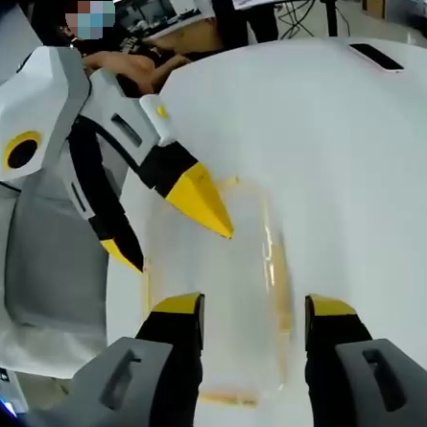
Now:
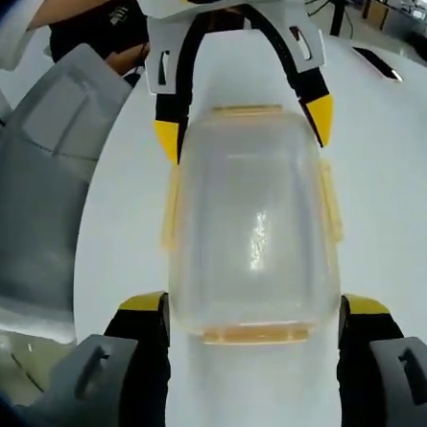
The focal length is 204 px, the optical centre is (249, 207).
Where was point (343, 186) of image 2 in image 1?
[346, 195]
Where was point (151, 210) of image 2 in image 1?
[169, 235]
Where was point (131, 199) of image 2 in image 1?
[152, 225]
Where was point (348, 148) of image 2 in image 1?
[350, 154]
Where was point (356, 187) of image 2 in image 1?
[359, 194]
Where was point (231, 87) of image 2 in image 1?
[233, 111]
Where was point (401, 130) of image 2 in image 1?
[407, 124]
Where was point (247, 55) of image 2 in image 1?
[246, 74]
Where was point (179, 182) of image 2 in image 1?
hidden
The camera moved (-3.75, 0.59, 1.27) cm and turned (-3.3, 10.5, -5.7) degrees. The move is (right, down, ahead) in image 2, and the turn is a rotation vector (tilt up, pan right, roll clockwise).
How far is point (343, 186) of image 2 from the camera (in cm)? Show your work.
In image 1: (346, 195)
Lens distortion: too large to triangulate
Depth ≈ 21.5 cm
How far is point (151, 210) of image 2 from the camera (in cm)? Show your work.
In image 1: (169, 235)
Lens distortion: too large to triangulate
Depth ≈ 21.2 cm
